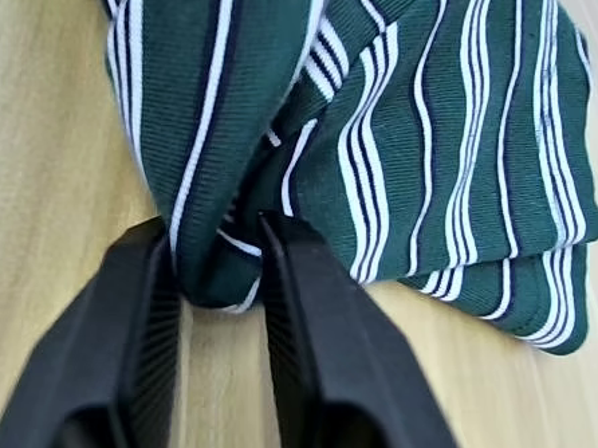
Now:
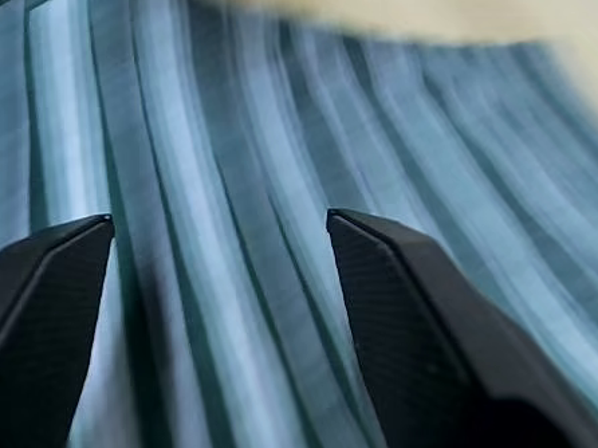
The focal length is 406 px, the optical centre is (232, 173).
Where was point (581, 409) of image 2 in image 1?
on the gripper
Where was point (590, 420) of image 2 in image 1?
on the gripper
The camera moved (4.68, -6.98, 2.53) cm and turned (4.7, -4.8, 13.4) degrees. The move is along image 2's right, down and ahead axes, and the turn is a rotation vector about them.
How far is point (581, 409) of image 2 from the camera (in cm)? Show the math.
In image 1: it moves with the camera, so can't triangulate
Estimated depth ≈ 5.0 cm
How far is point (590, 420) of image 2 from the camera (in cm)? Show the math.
In image 1: it moves with the camera, so can't triangulate
Estimated depth ≈ 4.9 cm
